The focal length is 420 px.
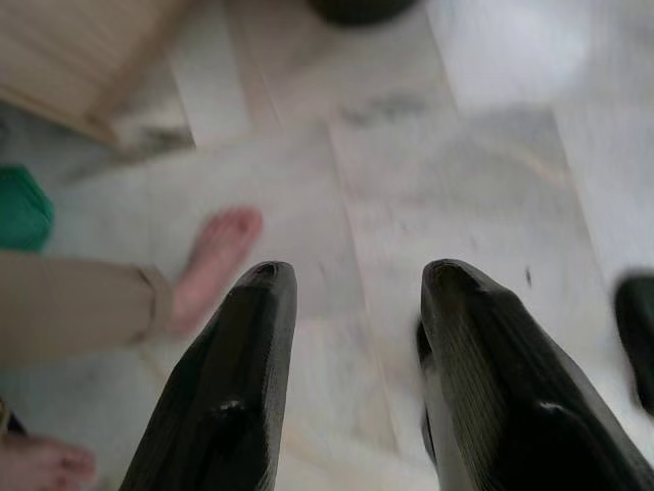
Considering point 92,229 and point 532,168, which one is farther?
point 92,229

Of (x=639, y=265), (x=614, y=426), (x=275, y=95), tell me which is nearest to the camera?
(x=614, y=426)

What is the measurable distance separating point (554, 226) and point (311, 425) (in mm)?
463

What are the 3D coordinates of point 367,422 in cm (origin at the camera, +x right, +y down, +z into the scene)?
(5.5, 26.5, 61.8)

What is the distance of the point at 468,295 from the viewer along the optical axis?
76 mm

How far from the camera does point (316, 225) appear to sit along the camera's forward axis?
66.5cm

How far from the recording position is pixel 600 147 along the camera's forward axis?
23.00 inches

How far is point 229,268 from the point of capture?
682 millimetres

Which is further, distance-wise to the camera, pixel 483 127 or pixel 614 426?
pixel 483 127

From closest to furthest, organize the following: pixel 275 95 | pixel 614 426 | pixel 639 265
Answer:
pixel 614 426, pixel 639 265, pixel 275 95

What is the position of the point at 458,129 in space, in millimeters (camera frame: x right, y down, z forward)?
(194, -176, 627)

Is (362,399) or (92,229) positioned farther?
(92,229)

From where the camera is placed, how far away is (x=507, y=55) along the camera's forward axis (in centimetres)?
62.0

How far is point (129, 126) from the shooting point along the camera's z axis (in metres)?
0.82

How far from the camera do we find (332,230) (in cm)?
65.8

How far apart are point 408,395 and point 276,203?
36.2 centimetres

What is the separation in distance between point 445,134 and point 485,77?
0.344ft

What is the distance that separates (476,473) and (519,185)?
59.6 centimetres

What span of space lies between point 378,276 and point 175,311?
12.66 inches

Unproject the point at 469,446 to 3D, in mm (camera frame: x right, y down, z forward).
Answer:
(25, 36, 74)

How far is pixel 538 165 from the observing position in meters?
0.60

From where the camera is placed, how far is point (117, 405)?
823 millimetres

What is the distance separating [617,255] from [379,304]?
13.22 inches
